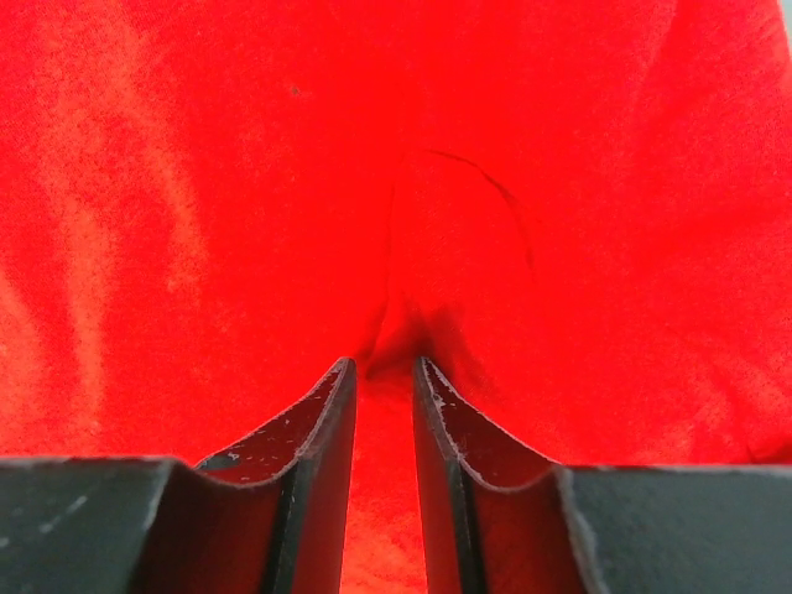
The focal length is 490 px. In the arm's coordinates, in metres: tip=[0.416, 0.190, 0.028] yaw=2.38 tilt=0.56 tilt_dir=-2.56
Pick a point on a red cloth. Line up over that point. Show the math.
Red cloth: at (532, 194)
Spot straight below the gripper: (380, 356)
Error right in the picture ≈ 0.044 m
Error up in the picture ≈ 0.052 m
Picture right, in the arm's axes = (cos(yaw), sin(yaw)) = (cos(2.38), sin(2.38)) = (-0.724, 0.690)
Picture up, in the arm's axes = (-sin(yaw), cos(yaw)) = (-0.690, -0.724)
Move = error right × picture right + error up × picture up = 0.044 × (-0.724, 0.690) + 0.052 × (-0.690, -0.724) = (-0.068, -0.007) m
Target = tip + move = (0.416, 0.190) + (-0.068, -0.007) = (0.348, 0.183) m
Length of the move = √((-0.068)² + (-0.007)²) = 0.068 m
Lined up before the move (within 0.02 m)? 0.068 ≥ 0.02, so no
